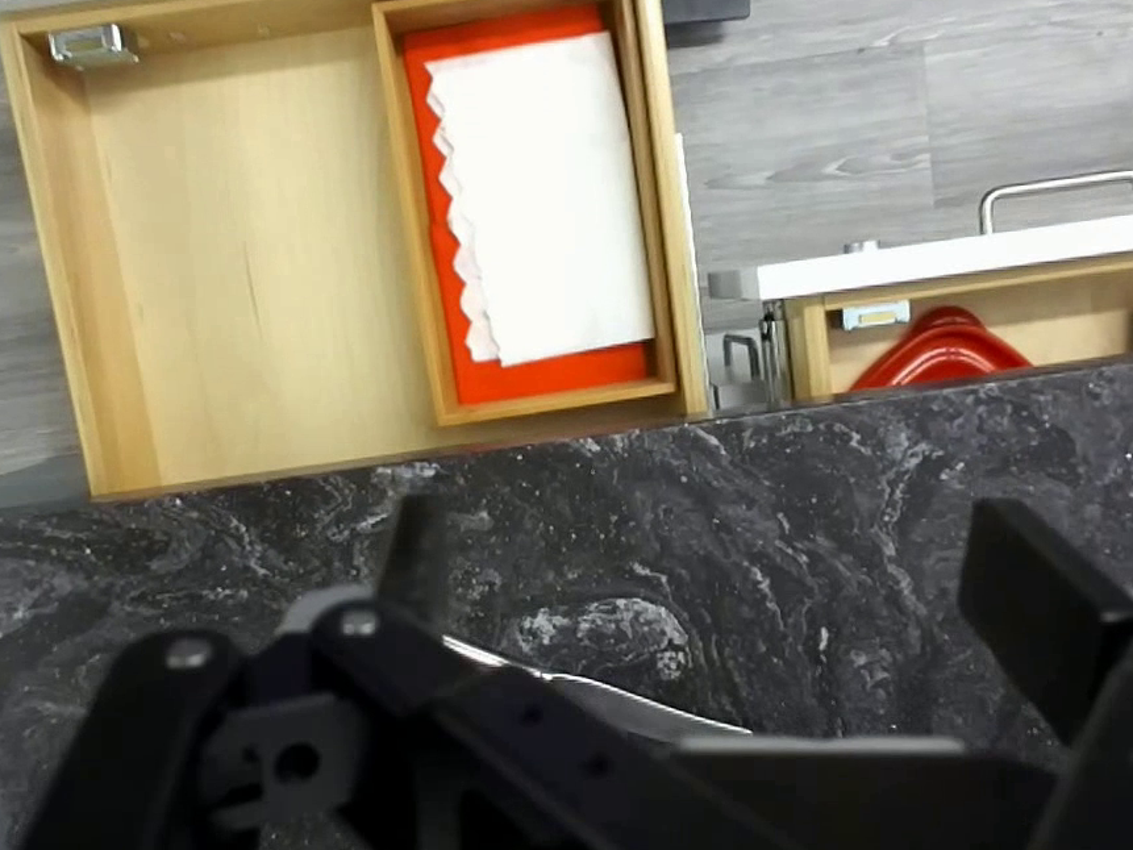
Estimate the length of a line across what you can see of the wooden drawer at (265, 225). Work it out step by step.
Physical span ≈ 38.4 cm
Opposite edges: (43, 256), (677, 170)
Span in pixels = √((677 − 43)² + (256 − 170)²) = 640 px
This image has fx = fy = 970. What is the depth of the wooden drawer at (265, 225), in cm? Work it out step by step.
Distance from the camera = focal length × physical span ÷ span in pixels = 970 × 38.4 ÷ 640 = 58.2 cm
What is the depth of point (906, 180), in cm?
135.6
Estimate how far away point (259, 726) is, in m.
0.109
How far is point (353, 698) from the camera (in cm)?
10.7
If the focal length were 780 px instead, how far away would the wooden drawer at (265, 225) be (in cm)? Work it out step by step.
Distance from the camera = focal length × physical span ÷ span in pixels = 780 × 38.4 ÷ 640 = 46.8 cm
